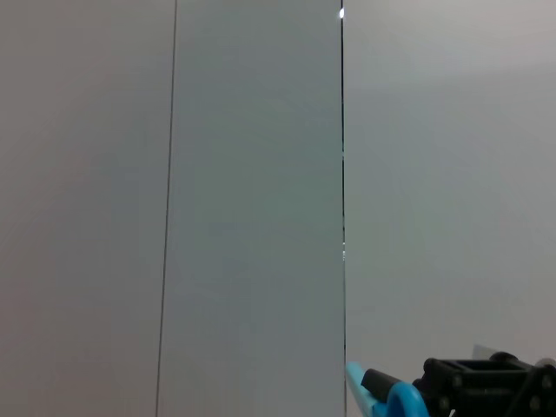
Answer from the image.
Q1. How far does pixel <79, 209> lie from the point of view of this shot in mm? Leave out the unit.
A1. 406

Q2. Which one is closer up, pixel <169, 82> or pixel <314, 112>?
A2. pixel <169, 82>

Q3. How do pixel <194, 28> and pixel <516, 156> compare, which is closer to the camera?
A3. pixel <194, 28>

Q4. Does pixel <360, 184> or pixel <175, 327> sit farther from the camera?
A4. pixel <360, 184>

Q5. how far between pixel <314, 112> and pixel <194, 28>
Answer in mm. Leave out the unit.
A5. 267

